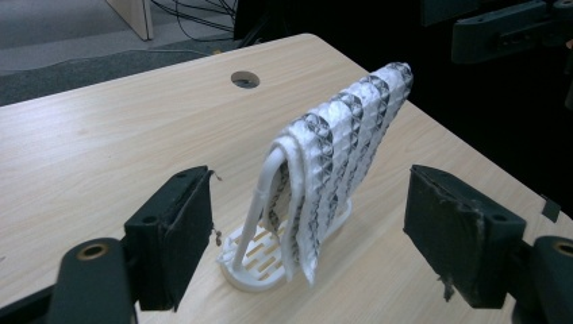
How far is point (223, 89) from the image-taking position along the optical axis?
46.6 cm

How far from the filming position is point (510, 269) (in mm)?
67

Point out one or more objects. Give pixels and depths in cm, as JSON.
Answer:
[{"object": "cloth", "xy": [345, 155], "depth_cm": 18.7}]

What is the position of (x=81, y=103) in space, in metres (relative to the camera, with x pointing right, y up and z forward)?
(-0.271, 0.078, 0.385)

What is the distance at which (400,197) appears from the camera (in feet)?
1.33

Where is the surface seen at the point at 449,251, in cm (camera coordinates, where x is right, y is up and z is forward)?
(4.3, -2.4, 7.8)

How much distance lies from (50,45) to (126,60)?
333 mm

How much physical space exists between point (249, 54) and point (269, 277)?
418 millimetres

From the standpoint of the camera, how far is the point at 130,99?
1.341 feet

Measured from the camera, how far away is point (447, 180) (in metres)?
0.09

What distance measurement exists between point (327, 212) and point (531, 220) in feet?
1.26

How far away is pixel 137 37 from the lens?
5.126 feet

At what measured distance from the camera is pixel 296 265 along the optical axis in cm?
21.8

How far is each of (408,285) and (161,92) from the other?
1.359 ft

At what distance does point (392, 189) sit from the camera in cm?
41.0

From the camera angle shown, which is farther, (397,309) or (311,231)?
(397,309)

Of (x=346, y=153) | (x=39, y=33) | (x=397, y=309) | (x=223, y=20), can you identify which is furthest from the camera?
(x=223, y=20)

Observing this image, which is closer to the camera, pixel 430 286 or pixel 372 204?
pixel 430 286
